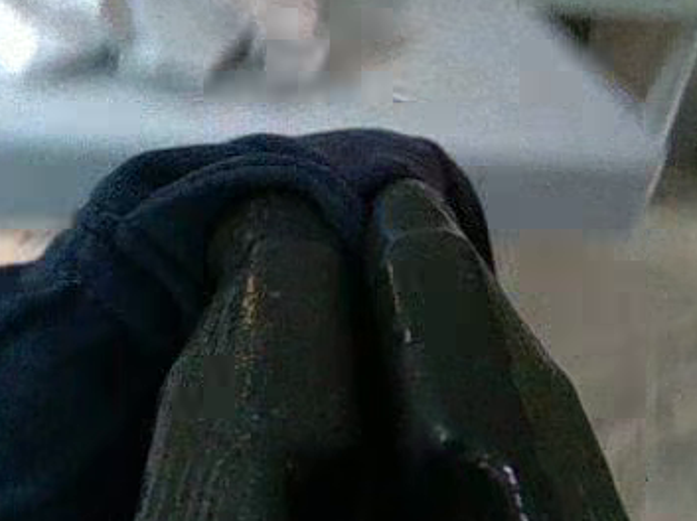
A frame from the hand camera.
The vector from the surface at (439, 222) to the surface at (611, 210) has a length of 25.2 centimetres.
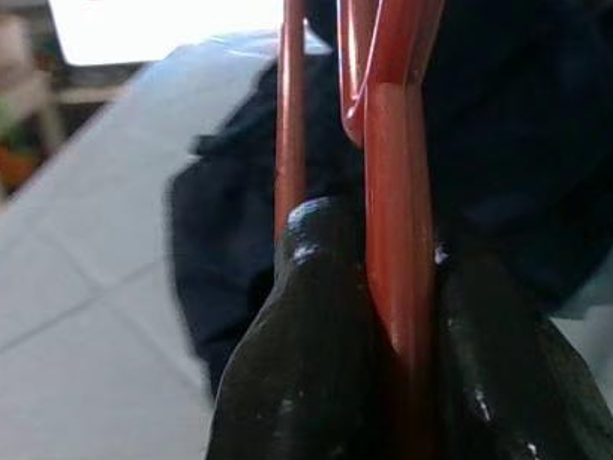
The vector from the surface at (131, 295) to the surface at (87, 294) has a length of 2.2 centimetres.
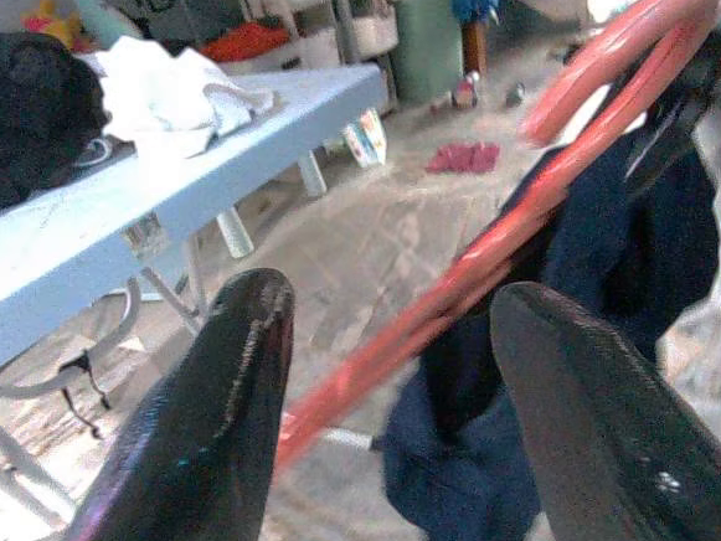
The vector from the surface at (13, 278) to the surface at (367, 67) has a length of 42.8 centimetres.
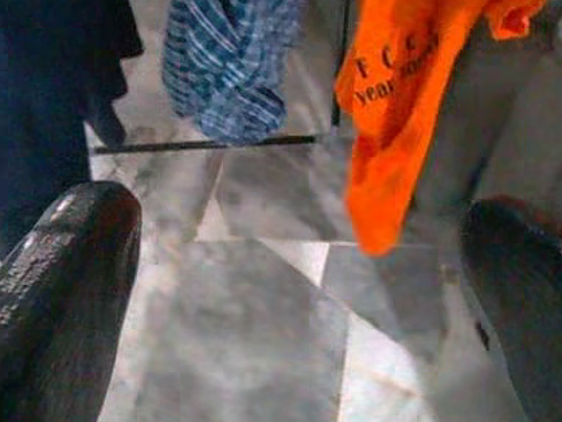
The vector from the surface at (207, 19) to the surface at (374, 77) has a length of 29.0 centimetres.
